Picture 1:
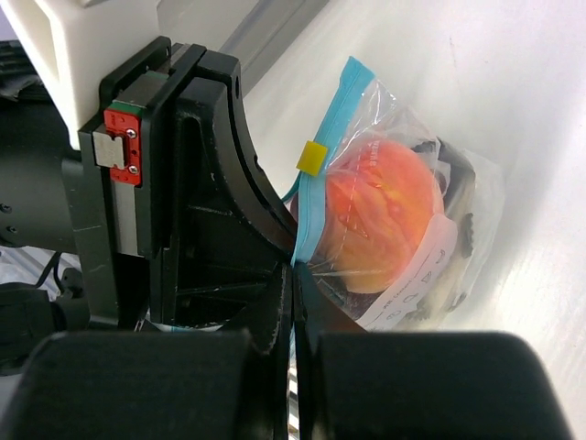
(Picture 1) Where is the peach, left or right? right
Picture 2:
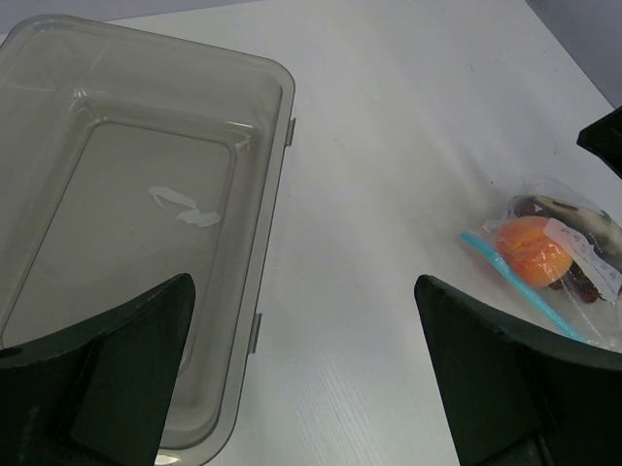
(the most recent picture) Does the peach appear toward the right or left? right
